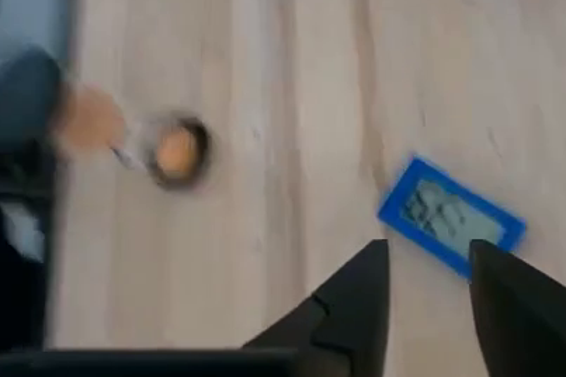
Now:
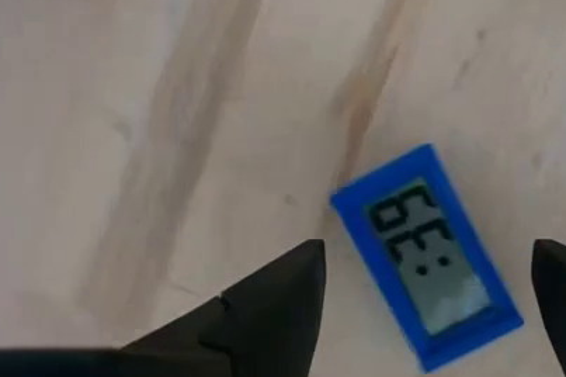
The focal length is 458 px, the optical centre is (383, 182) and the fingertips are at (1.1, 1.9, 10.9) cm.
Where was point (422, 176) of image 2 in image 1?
[422, 178]
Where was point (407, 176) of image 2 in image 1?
[414, 182]
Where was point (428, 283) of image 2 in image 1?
[458, 238]
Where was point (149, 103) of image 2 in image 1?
[264, 225]
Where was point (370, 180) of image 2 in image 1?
[394, 195]
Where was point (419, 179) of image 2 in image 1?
[421, 180]
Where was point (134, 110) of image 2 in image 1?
[258, 232]
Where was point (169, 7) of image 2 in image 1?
[256, 173]
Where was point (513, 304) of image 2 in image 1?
[510, 215]
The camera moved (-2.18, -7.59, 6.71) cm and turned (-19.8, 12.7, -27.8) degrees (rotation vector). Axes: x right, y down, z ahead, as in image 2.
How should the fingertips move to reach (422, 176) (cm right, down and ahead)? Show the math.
Match in image 1: (422, 178)
Lens distortion: small
Corrected for the turn = (422, 178) rotated by (19.8, -12.7, 27.8) degrees = (360, 13)
Parallax in y = 13 - 176 = -163 px
Pixels from centre = 13 - 182 = -169 px
Depth = (focal length × move down - pixels from centre × move ahead) / parallax = (458 × (-7.59) - (-169) × 6.71) / (-163) = (-3476.22 - (-1133.99)) / (-163) = -2342.23 / (-163) = 14.4 cm
Right of the camera = (x - centre x) × depth / focal length = (422 - 383) × 14.4 / 458 = 1.2 cm
Down from the camera = (y - centre y) × depth / focal length = (176 - 182) × 14.4 / 458 = -0.2 cm
From the fingertips = (right, down, depth) - fingertips = (1.2, -0.2, 14.4) - (1.1, 1.9, 10.9) = (0.1, -2.1, 3.5) cm
Between the fingers? no
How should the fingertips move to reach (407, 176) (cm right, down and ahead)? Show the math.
Match in image 1: (414, 182)
Lens distortion: small
Corrected for the turn = (414, 182) rotated by (19.8, -12.7, 27.8) degrees = (350, 13)
Parallax in y = 13 - 176 = -163 px
Pixels from centre = 13 - 182 = -169 px
Depth = (focal length × move down - pixels from centre × move ahead) / parallax = (458 × (-7.59) - (-169) × 6.71) / (-163) = (-3476.22 - (-1133.99)) / (-163) = -2342.23 / (-163) = 14.4 cm
Right of the camera = (x - centre x) × depth / focal length = (407 - 383) × 14.4 / 458 = 0.8 cm
Down from the camera = (y - centre y) × depth / focal length = (176 - 182) × 14.4 / 458 = -0.2 cm
From the fingertips = (right, down, depth) - fingertips = (0.8, -0.2, 14.4) - (1.1, 1.9, 10.9) = (-0.3, -2.1, 3.5) cm
Between the fingers? no
